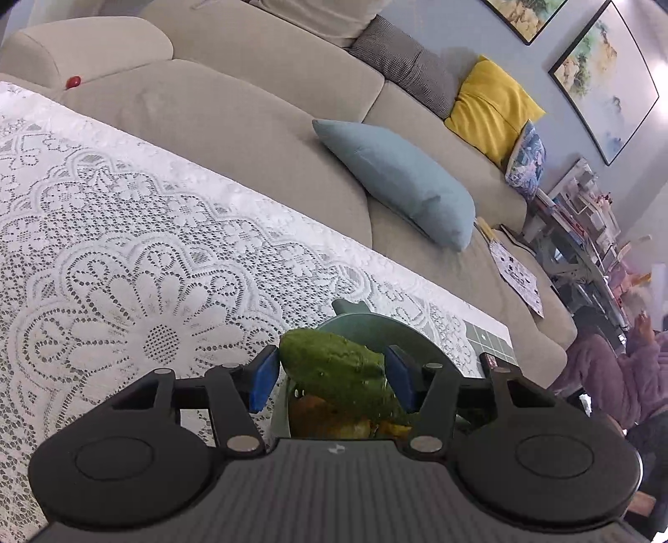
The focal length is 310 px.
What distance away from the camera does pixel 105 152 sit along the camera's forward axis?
0.990 feet

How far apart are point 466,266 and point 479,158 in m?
0.742

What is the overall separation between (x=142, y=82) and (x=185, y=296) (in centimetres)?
56.5

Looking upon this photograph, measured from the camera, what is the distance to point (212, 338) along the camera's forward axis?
24.6cm

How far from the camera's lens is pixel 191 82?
59.4cm

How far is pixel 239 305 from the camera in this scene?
0.288 m

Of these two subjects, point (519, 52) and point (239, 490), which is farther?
point (519, 52)

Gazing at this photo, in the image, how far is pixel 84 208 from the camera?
23.8 centimetres

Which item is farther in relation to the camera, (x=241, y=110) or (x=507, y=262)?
(x=507, y=262)

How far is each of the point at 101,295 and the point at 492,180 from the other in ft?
4.815

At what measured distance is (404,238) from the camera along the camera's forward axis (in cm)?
65.6

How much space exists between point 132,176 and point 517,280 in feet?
3.766

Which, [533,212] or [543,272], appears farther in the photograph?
[533,212]

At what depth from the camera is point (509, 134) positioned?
116.3cm

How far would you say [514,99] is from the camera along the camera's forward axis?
3.456ft

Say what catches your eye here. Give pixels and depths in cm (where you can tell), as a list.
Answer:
- bowl (367, 330): 25.4 cm
- beige sofa (250, 125): 57.8 cm
- blue cushion (395, 188): 66.1 cm
- dark green cucumber (335, 367)
- white lace tablecloth (124, 272)

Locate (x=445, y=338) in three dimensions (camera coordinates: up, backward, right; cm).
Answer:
(-9.4, -46.9, 17.4)

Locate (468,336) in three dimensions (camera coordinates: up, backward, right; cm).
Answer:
(-10.4, -51.9, 23.9)
